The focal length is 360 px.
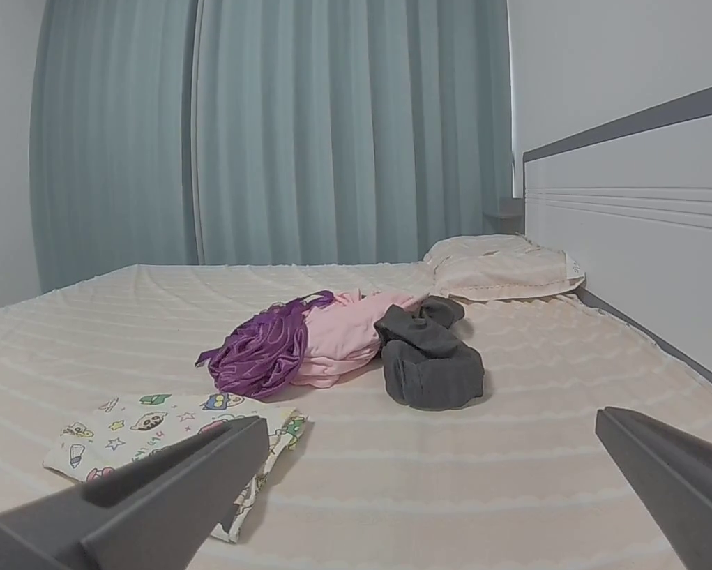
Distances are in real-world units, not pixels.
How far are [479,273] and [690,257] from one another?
544 millimetres

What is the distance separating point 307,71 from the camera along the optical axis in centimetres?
168.4

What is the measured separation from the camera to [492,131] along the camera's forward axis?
5.404ft

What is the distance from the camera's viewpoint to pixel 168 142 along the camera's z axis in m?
1.897

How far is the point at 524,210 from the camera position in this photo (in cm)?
148.0

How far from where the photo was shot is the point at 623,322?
2.089 feet

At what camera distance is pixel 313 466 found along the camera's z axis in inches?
16.43

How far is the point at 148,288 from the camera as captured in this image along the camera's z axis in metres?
1.330

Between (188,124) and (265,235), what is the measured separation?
0.793m

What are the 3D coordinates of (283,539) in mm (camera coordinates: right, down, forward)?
(-76, 243, 315)

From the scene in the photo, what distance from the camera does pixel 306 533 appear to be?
32.2 cm

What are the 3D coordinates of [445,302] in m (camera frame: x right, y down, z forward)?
(0.185, 0.039, 0.737)

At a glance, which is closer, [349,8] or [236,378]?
[236,378]

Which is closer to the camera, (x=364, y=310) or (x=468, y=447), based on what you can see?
(x=468, y=447)

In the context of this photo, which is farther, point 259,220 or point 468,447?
point 259,220

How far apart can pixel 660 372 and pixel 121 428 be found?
2.645ft

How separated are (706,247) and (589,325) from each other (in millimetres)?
333

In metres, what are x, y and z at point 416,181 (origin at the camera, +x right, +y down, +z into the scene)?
(0.300, -0.519, 1.760)

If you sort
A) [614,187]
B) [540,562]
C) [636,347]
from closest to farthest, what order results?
[540,562], [636,347], [614,187]

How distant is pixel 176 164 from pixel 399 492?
208.1 centimetres

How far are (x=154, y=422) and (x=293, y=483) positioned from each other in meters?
0.210

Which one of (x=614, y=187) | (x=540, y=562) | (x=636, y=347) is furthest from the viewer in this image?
(x=614, y=187)

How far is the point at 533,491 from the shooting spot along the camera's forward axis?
0.327m
